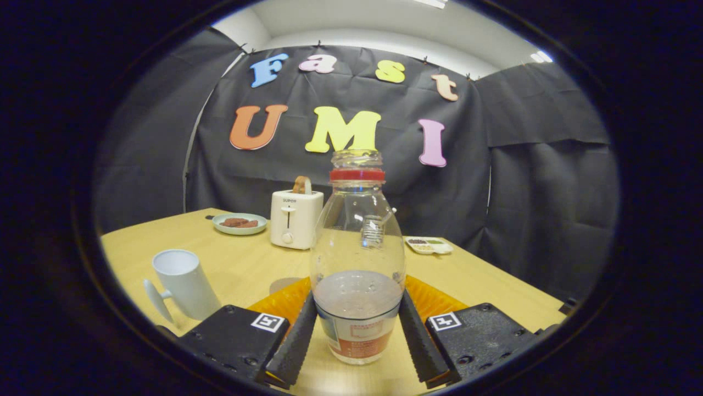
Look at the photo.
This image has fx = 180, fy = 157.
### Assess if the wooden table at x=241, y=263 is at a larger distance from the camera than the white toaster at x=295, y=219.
no

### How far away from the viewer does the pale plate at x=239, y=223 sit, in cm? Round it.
52 cm

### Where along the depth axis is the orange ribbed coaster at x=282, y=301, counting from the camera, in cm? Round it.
9 cm

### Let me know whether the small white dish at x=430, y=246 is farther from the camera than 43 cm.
yes

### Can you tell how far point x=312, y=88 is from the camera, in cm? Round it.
76 cm

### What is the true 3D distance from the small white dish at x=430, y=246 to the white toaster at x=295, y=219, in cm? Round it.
43 cm

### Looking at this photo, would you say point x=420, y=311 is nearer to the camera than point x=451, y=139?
yes

